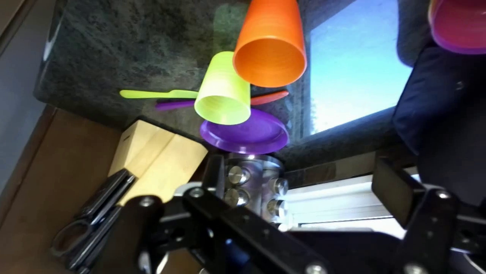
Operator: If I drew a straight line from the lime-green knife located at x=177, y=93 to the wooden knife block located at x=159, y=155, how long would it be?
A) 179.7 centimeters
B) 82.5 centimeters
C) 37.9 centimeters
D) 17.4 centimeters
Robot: D) 17.4 centimeters
